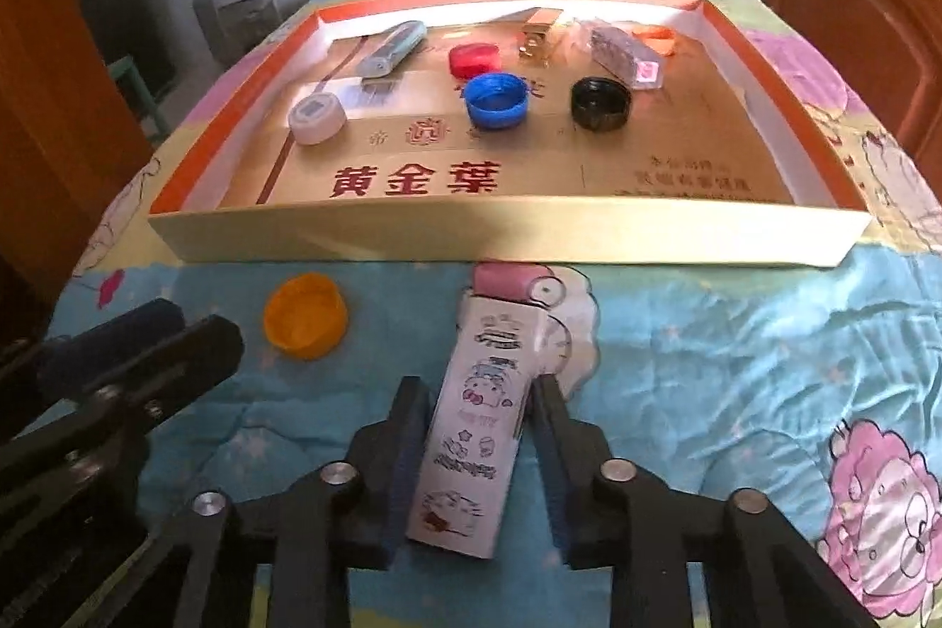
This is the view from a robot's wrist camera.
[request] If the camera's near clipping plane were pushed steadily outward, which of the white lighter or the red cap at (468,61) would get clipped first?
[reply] The white lighter
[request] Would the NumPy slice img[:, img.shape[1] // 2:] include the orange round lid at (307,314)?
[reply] No
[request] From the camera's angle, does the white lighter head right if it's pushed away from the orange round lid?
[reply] Yes
